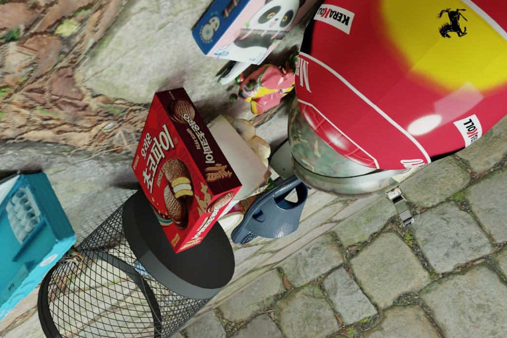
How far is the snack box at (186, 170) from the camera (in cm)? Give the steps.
Edges: (153, 97), (217, 221)
True span ≈ 16.3 cm
Span in the image = sqrt((217 - 153)^2 + (221 - 97)^2) = 140 px
Focal length ≈ 450 px
Depth = focal length * true span / span in the image = 450 * 16.3 / 140 = 52.4 cm
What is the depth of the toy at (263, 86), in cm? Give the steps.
Edges: (230, 100), (294, 73)
True span ≈ 8.6 cm
Span in the image = sqrt((294 - 230)^2 + (100 - 73)^2) = 69 px
Depth = focal length * true span / span in the image = 450 * 8.6 / 69 = 56.1 cm
